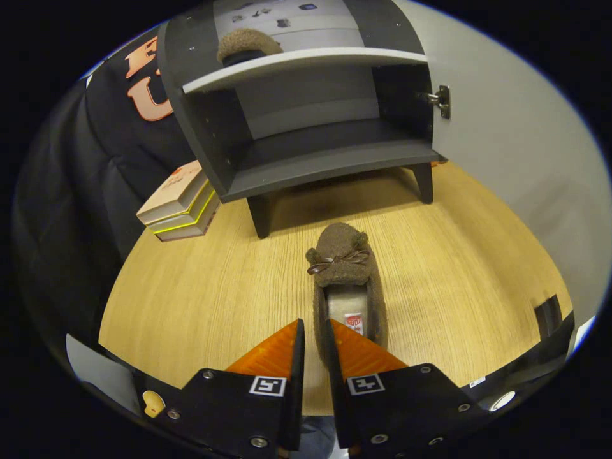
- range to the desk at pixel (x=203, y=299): 0.292 meters
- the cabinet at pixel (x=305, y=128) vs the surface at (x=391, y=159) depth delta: 0.177 meters
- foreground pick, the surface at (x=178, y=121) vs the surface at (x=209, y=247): the surface at (x=178, y=121)
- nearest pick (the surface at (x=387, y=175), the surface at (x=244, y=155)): the surface at (x=244, y=155)
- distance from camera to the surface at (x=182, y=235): 0.420 meters
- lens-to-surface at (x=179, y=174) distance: 0.453 meters
